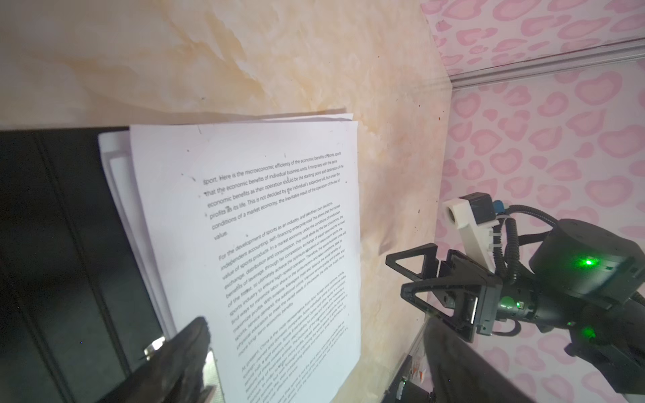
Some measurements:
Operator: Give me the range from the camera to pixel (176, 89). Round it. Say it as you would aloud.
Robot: Twelve centimetres.
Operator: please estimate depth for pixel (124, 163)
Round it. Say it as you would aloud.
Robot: Ten centimetres.
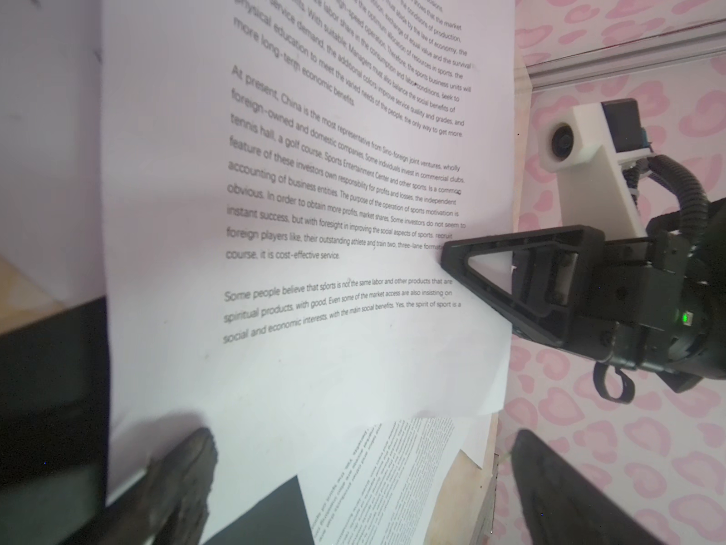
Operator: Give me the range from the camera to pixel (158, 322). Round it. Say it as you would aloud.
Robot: Eight centimetres.
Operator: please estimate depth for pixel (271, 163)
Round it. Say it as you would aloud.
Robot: Ten centimetres.
